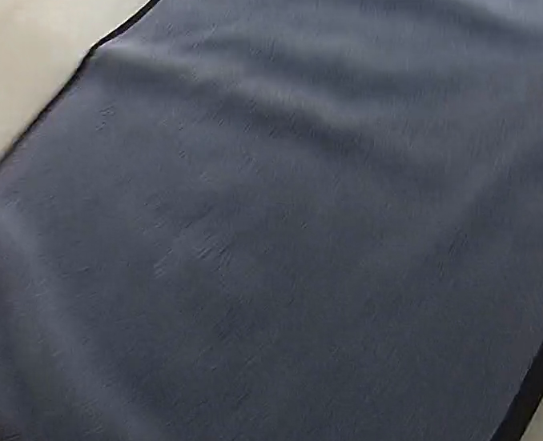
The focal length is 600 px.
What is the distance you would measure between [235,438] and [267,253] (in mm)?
68

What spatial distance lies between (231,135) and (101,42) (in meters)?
0.13

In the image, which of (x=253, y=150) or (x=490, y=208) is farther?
(x=253, y=150)

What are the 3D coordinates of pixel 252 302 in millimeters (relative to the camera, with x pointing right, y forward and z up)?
(-7, 208, -29)

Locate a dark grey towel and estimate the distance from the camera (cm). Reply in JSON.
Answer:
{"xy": [299, 222], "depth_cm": 22.2}

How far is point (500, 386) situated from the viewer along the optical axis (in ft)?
0.57

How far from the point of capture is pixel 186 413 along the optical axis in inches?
7.47

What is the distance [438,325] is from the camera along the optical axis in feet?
0.62

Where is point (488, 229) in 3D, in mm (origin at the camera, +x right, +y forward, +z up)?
(77, 205, -1)

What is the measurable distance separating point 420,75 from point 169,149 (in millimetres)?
114

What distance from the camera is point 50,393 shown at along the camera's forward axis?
20.8 centimetres

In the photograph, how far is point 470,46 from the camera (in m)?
0.26

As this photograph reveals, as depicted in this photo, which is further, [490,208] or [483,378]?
[490,208]

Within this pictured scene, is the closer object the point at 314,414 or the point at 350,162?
the point at 314,414

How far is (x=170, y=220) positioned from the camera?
0.782 ft

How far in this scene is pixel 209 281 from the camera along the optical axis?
0.22 m

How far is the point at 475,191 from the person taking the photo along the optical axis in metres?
0.21

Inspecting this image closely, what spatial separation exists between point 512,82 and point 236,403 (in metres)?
0.17
